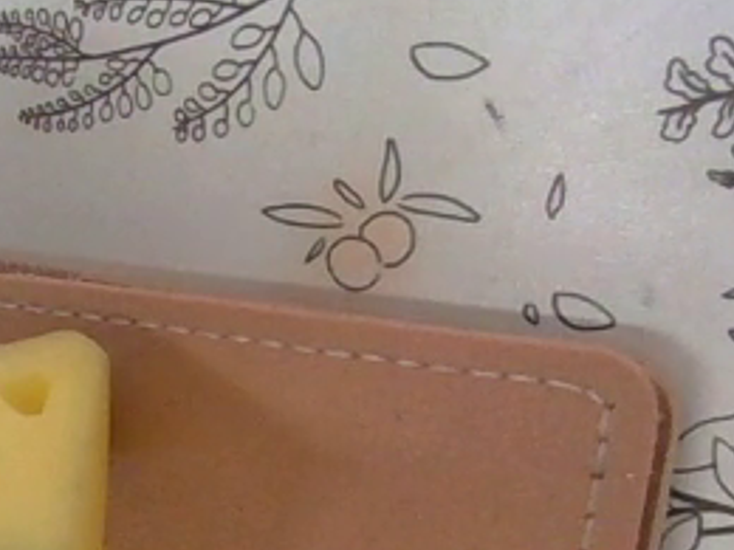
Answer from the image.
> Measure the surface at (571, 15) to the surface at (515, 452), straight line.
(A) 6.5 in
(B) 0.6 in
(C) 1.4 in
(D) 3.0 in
(C)
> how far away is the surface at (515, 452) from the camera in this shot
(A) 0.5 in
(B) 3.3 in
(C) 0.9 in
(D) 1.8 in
(B)
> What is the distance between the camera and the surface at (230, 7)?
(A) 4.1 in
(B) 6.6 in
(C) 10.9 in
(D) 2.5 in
(A)
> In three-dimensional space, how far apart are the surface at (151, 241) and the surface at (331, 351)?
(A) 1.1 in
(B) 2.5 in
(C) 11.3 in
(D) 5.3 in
(A)
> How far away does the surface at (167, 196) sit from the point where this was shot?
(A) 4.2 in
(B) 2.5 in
(A)
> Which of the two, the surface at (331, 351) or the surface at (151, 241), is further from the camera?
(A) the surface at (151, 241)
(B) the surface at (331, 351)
(A)
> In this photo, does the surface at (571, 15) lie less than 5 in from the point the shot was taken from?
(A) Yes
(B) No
(A)
